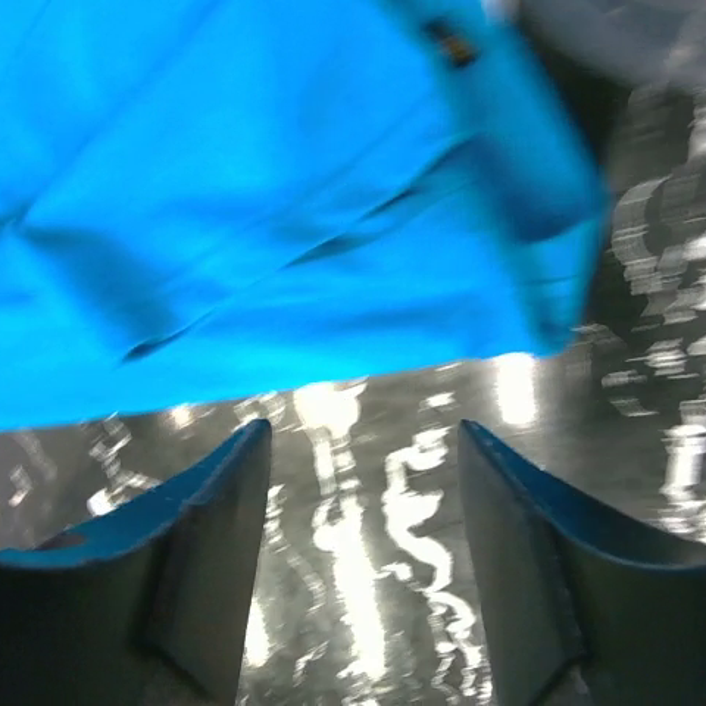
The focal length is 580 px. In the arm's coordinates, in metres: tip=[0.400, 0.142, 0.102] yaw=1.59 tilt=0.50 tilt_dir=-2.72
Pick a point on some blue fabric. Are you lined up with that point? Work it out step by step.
Blue fabric: pixel (178, 202)
Spot straight below the gripper: (410, 322)
Error right in the image ~ -0.089 m
Error up in the image ~ 0.046 m
Image right, in the arm's axes = (cos(yaw), sin(yaw)) = (cos(1.59), sin(1.59)) = (-0.019, 1.000)
Image up, in the arm's axes = (-sin(yaw), cos(yaw)) = (-1.000, -0.019)
Move = error right * image right + error up * image up = -0.089 * (-0.019, 1.000) + 0.046 * (-1.000, -0.019) = (-0.044, -0.090) m
Goal = tip + move = (0.400, 0.142) + (-0.044, -0.090) = (0.356, 0.052) m
Length of the move = sqrt((-0.044)**2 + (-0.090)**2) = 0.100 m
Lined up (within 0.02 m)? 0.100 >= 0.02, so no
